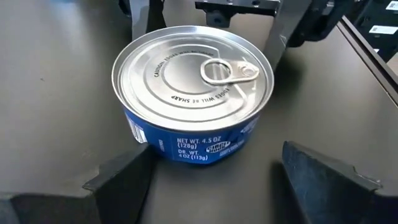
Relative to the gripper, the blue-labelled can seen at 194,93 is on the left.
